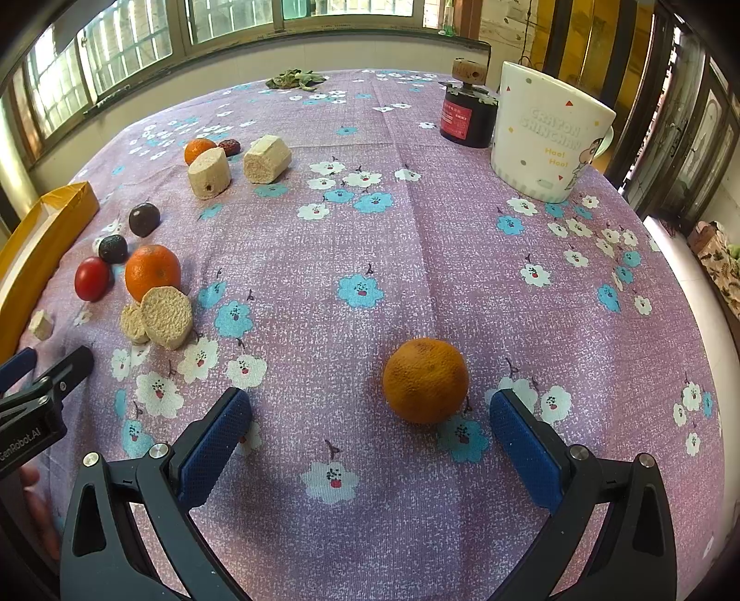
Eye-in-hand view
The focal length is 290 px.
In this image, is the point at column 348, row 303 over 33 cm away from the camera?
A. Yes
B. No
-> B. No
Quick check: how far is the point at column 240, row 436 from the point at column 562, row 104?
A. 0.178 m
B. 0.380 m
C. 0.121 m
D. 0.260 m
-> D. 0.260 m
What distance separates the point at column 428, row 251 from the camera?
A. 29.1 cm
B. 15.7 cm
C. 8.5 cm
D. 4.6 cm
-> B. 15.7 cm
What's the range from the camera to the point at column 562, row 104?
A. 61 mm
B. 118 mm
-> B. 118 mm
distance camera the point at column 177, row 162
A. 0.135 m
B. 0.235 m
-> B. 0.235 m
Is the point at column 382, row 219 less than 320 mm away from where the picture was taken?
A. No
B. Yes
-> B. Yes
